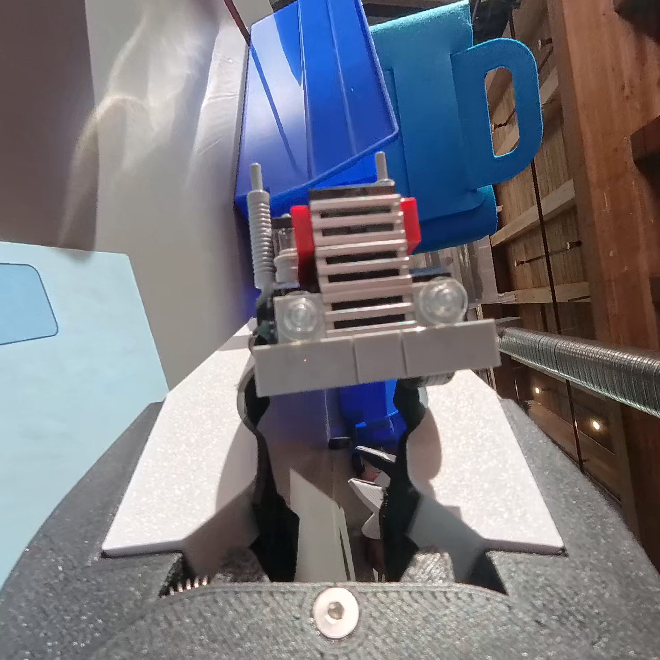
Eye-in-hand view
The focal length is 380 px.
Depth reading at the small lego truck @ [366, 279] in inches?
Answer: 3.4 inches.
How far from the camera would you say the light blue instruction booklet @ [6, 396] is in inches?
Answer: 3.0 inches.
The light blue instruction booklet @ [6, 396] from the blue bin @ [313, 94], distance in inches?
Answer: 10.2 inches.
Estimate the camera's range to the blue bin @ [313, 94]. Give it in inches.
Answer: 10.5 inches.
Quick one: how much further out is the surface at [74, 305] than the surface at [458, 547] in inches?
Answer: 1.5 inches.
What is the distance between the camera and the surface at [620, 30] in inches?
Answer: 132.0 inches.
